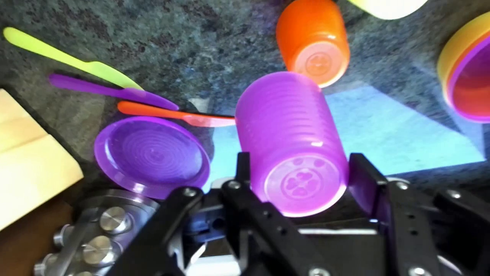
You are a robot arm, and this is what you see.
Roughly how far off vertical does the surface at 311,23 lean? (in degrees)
Approx. 10°

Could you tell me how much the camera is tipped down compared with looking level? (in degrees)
Approx. 48°

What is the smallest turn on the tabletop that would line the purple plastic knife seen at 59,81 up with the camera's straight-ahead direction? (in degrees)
Approx. 79°

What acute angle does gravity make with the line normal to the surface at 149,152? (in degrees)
Approx. 1°

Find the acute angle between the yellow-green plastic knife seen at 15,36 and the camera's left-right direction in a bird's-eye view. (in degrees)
Approx. 26°

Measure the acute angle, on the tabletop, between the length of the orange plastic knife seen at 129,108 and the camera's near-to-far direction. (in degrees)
Approx. 83°

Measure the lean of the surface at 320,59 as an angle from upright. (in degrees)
Approx. 90°

